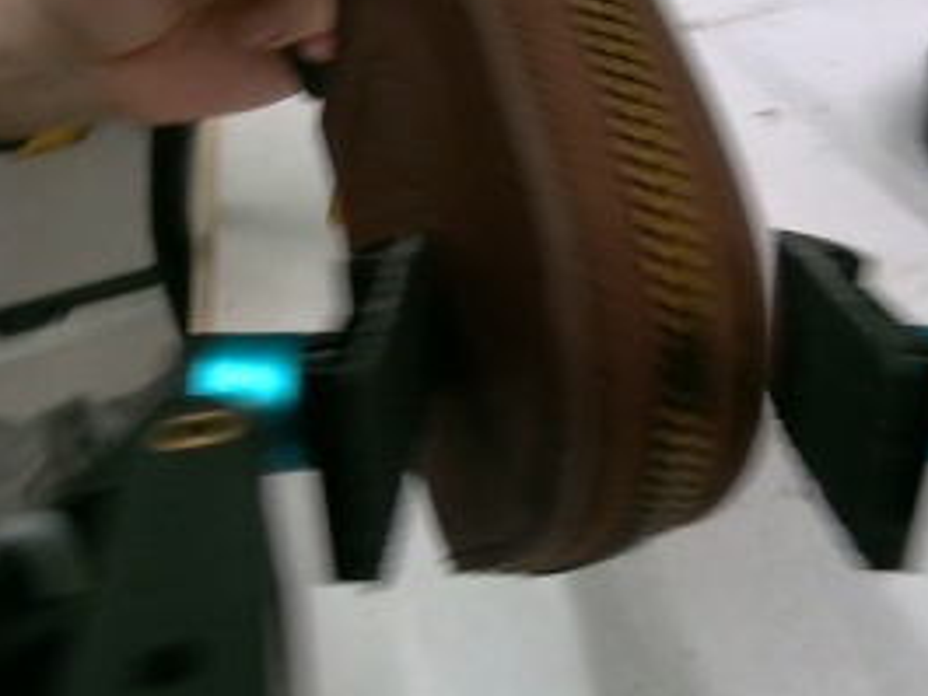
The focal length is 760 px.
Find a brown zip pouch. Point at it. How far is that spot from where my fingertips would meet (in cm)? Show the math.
Where the fingertips would meet: pixel (595, 379), depth ≈ 11.2 cm
Brown zip pouch: pixel (527, 152), depth ≈ 9.2 cm
Forward = object depth - fingertip depth = 9.2 - 11.2 = -2.0 cm
Right of the fingertips ≈ -1.0 cm
Down from the fingertips ≈ -2.9 cm
Distance = sqrt(forward^2 + right^2 + down^2) = sqrt((-2.0)^2 + (-1.0)^2 + (-2.9)^2) = 3.7 cm
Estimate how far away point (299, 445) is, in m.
0.083
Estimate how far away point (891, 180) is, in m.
0.297
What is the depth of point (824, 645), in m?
0.170
